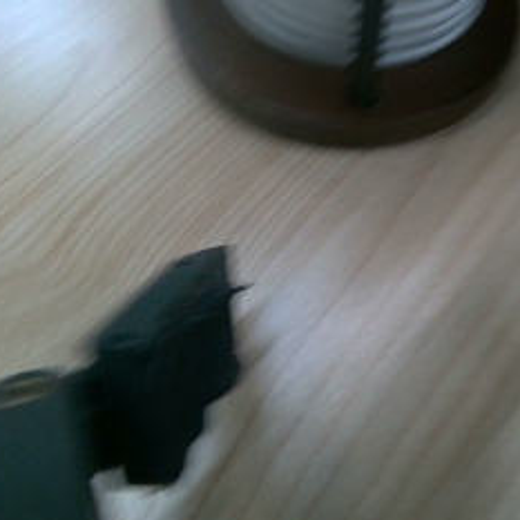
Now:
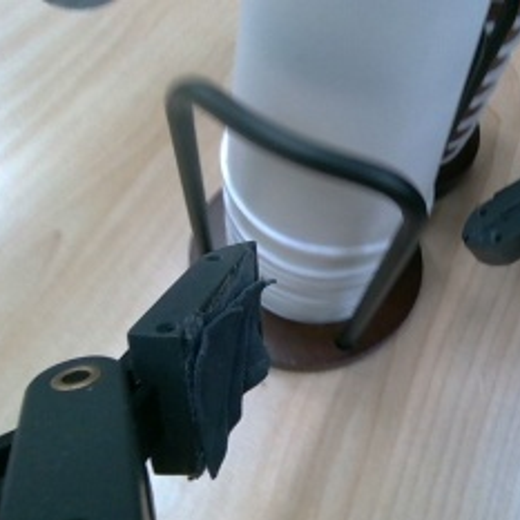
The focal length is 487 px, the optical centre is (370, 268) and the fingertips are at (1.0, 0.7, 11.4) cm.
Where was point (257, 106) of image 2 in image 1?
out of view
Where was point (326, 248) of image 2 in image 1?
out of view
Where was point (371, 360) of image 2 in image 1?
[404, 151]
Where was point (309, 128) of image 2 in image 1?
out of view
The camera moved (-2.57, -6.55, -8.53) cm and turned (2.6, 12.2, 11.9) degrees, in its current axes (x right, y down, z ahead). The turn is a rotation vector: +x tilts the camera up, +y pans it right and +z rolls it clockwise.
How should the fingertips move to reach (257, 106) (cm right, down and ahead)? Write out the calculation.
Match in image 1: out of view, so can't triangulate
Depth by eye ≈ 12.5 cm
Right of the camera = (x - centre x) × depth / focal length = (257 - 370) × 12.5 / 487 = -2.9 cm
Down from the camera = (y - centre y) × depth / focal length = (106 - 268) × 12.5 / 487 = -4.2 cm
Offset = (right, down, depth) - fingertips = (-2.9, -4.2, 12.5) - (1.0, 0.7, 11.4) = (-3.9, -4.9, 1.1) cm
Between the fingers? no
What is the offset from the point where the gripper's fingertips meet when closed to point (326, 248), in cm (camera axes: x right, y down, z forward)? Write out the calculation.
Match in image 1: out of view, so can't triangulate
Depth by eye ≈ 16.0 cm
Right of the camera = (x - centre x) × depth / focal length = (326 - 370) × 16.0 / 487 = -1.4 cm
Down from the camera = (y - centre y) × depth / focal length = (248 - 268) × 16.0 / 487 = -0.7 cm
Offset = (right, down, depth) - fingertips = (-1.4, -0.7, 16.0) - (1.0, 0.7, 11.4) = (-2.4, -1.4, 4.6) cm
Between the fingers? no
